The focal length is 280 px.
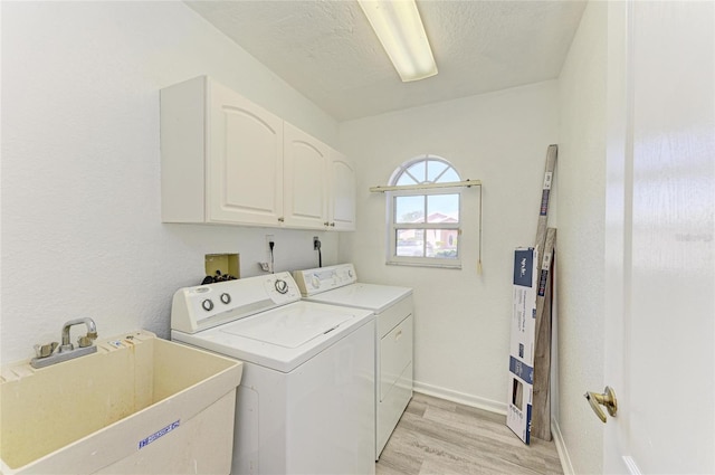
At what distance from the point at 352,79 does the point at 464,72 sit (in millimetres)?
818

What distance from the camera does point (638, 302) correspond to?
1.83 feet

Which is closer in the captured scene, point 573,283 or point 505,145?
point 573,283

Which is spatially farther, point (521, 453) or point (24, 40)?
point (521, 453)

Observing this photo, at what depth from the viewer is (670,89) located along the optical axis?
47 cm

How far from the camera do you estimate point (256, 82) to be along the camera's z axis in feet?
6.27

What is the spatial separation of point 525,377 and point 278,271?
1.94 meters

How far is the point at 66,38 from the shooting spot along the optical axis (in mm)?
1083

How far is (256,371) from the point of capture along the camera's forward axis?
42.3 inches

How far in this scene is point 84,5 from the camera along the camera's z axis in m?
1.13

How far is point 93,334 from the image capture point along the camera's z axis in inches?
40.5

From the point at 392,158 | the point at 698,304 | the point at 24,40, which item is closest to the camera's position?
the point at 698,304

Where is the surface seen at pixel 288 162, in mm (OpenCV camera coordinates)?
(-438, -477, 1761)

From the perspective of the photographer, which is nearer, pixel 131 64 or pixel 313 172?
pixel 131 64

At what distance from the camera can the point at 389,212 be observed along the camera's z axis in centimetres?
272

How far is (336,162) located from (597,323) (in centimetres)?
195

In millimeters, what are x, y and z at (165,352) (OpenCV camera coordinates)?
(-852, 512, 1229)

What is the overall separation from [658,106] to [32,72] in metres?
1.83

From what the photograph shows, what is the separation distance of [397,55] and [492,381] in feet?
8.23

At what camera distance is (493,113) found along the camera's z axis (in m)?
2.26

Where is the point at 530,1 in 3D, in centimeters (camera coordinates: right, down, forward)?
(87, -119, 139)

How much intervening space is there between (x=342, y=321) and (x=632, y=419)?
3.67 ft

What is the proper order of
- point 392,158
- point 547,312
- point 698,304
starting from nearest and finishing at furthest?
1. point 698,304
2. point 547,312
3. point 392,158
